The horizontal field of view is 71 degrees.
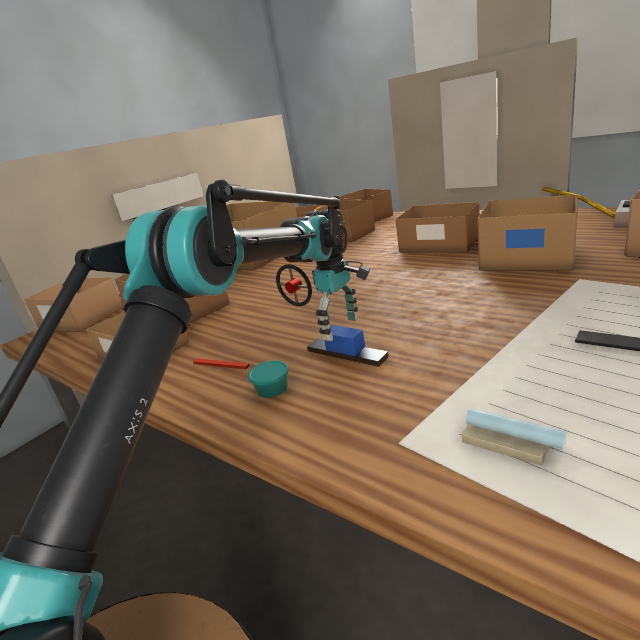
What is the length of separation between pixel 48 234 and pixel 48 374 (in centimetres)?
80.8

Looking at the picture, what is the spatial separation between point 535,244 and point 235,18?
9.253 ft

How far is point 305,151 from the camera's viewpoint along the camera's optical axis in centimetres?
363.8

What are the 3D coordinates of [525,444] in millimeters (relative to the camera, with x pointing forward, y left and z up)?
(729, -337, -204)

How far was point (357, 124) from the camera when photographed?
3.266m

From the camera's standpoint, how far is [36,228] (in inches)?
74.62

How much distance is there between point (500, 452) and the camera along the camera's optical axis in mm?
743

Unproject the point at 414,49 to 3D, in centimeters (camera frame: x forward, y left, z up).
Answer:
(281.6, -59.8, 171.3)

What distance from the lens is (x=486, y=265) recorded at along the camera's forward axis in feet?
4.856

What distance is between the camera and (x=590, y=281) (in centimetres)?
127.4

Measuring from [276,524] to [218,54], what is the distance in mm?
2954

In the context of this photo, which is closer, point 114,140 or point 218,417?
point 218,417

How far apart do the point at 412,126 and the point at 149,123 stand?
5.188ft

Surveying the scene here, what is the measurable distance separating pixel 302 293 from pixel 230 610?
1029mm

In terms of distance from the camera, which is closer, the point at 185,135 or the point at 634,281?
the point at 634,281

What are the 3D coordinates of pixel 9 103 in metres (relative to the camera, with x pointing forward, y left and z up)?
(2.128, 1.485, 1.036)

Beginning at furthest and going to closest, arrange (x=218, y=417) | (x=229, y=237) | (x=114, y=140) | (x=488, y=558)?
(x=114, y=140) → (x=218, y=417) → (x=488, y=558) → (x=229, y=237)

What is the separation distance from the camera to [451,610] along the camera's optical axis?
124.3 cm

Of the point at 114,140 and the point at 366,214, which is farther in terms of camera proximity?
the point at 114,140

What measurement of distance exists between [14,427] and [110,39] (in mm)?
2158

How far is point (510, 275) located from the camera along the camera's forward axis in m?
1.421

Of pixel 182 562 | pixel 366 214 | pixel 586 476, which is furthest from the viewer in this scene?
pixel 366 214

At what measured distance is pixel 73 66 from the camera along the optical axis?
2326 millimetres
